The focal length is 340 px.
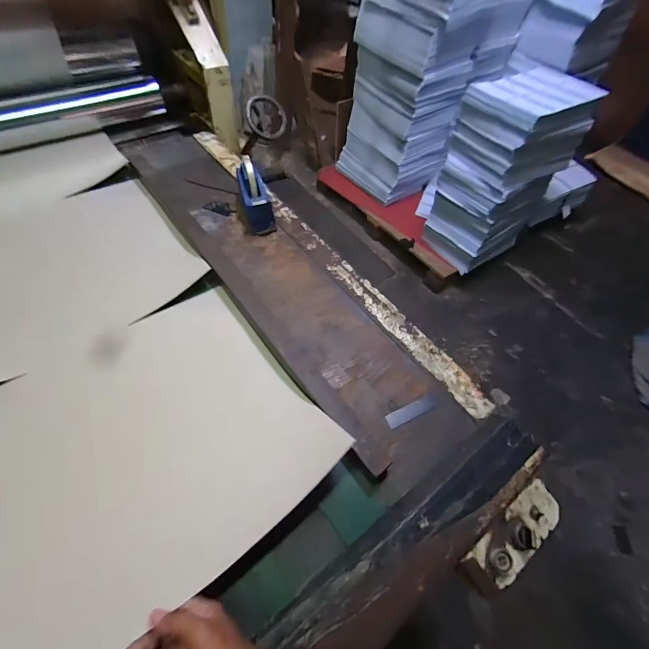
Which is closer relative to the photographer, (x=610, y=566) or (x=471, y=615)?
(x=471, y=615)

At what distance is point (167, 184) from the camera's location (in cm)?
85.2

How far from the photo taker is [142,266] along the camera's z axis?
72.1 cm

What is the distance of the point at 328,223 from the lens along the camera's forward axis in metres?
2.221

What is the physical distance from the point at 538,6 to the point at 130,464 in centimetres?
246.2

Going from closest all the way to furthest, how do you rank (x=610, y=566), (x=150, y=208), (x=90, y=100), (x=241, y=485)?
(x=241, y=485), (x=150, y=208), (x=90, y=100), (x=610, y=566)

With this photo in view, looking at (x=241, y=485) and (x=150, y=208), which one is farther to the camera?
(x=150, y=208)

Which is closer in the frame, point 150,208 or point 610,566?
point 150,208

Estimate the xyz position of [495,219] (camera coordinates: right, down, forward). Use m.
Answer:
(0.780, -0.477, 1.528)

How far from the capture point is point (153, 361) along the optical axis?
699mm

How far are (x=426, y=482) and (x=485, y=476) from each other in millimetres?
90

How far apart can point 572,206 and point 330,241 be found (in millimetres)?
1489

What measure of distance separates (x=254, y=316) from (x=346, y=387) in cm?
20.9

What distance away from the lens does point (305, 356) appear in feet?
1.940

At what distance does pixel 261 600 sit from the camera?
1.341 ft

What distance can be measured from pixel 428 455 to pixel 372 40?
1936 mm

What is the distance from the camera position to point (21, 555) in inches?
19.16

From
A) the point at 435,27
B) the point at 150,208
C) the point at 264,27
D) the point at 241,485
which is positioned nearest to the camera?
the point at 241,485

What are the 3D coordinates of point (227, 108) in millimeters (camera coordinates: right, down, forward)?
(-295, -659, 1023)

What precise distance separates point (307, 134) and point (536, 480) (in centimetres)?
241.5

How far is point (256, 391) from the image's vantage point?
2.583 feet

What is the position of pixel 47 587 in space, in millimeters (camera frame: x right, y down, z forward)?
(-409, 389, 495)

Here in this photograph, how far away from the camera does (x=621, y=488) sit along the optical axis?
1280 mm
